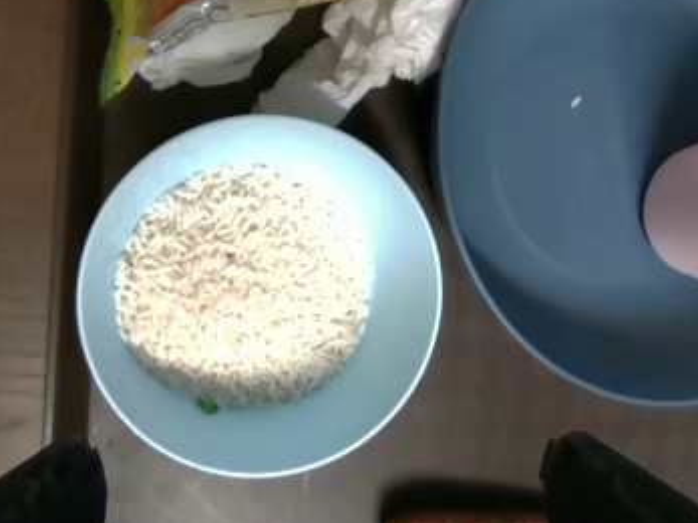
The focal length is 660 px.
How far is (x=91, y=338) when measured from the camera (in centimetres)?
20.4

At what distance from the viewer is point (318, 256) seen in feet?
0.83

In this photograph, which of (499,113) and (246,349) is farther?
(499,113)

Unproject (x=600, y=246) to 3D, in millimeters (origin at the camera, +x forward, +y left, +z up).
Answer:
(295, -111, 7)

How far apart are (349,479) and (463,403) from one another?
0.06 meters

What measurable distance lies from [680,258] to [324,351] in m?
0.15

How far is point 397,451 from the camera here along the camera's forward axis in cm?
28.0

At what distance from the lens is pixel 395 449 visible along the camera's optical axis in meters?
0.28

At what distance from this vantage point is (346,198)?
24.9 centimetres

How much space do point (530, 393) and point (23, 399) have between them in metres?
0.21

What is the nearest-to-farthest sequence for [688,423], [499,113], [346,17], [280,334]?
[346,17] → [280,334] → [499,113] → [688,423]

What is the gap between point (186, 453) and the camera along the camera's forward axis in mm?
214

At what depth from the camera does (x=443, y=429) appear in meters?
0.28

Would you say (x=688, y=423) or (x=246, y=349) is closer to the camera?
(x=246, y=349)

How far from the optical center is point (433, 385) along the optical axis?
28.1 centimetres

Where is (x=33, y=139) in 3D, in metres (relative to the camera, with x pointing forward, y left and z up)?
(0.234, 0.117, 0.045)

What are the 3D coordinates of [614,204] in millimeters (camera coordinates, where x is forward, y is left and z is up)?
(294, -117, 26)

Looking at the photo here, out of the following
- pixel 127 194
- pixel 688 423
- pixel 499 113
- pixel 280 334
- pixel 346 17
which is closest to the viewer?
pixel 127 194

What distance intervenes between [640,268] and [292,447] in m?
0.18

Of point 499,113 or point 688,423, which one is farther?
point 688,423

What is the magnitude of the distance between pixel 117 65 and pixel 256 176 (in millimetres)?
70

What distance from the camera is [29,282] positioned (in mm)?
238

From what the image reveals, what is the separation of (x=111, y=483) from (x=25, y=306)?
7.6 cm
